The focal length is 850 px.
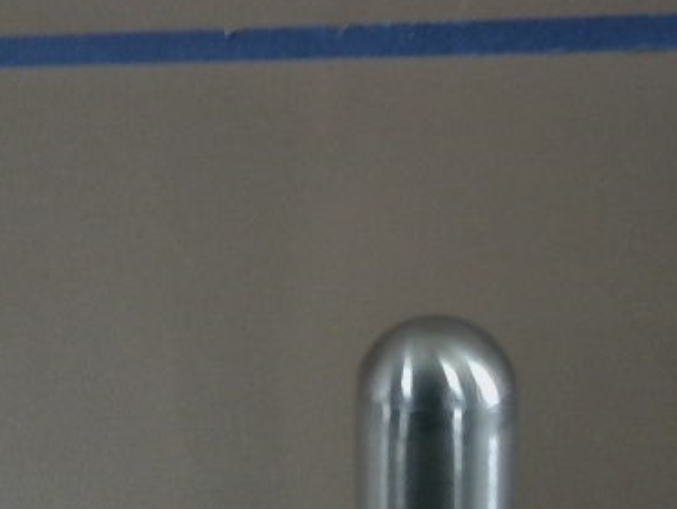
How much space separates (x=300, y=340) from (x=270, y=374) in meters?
0.015

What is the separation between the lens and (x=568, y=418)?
0.821 feet

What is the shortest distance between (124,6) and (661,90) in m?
0.162

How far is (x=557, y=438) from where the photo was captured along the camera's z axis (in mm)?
252

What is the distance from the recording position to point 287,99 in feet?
0.842

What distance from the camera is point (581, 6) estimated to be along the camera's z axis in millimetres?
236

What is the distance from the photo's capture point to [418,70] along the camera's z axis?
0.248 metres

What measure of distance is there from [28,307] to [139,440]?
0.187 feet

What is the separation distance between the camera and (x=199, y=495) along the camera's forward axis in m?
0.276

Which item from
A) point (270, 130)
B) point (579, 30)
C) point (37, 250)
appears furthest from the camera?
point (37, 250)

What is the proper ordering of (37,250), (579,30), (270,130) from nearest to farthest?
(579,30)
(270,130)
(37,250)

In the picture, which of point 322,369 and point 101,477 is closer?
point 322,369

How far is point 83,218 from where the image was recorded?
275mm

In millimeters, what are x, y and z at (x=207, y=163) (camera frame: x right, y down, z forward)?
(-41, -28, 264)

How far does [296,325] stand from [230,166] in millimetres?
53

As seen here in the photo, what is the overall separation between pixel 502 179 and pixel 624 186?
1.36 inches

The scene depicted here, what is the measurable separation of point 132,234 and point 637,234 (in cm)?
15.4

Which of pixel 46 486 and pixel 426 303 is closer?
pixel 426 303

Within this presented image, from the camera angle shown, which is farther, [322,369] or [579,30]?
[322,369]

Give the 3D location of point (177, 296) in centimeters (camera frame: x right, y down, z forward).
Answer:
(-5.1, 1.3, 27.1)

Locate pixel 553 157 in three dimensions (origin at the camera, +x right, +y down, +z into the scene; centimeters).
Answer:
(6.2, -2.8, 24.3)

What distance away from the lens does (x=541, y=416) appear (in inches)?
9.91

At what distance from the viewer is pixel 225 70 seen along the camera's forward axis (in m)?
0.260
